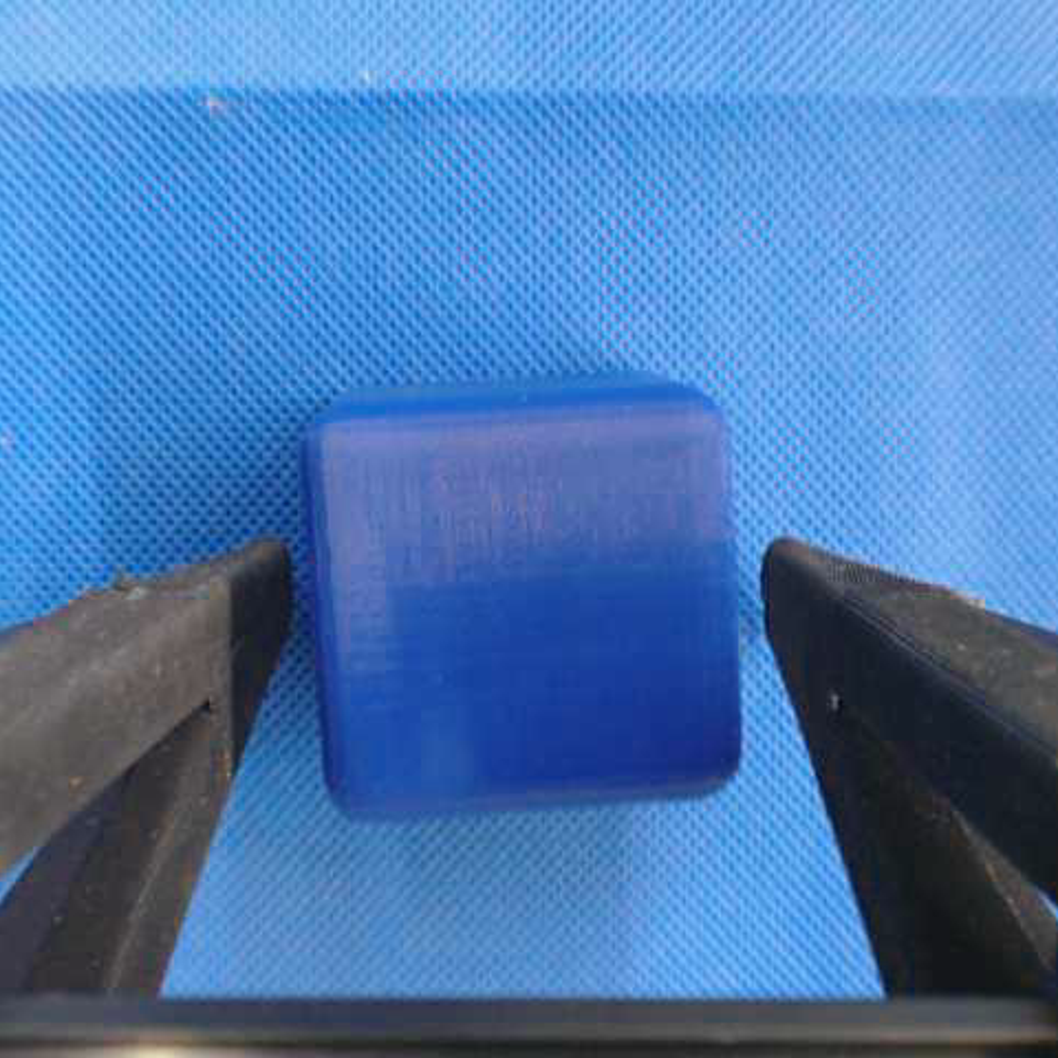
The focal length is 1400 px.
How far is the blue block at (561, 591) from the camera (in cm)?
13.8
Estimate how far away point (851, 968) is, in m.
0.186
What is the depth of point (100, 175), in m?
0.167
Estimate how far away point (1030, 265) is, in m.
0.174
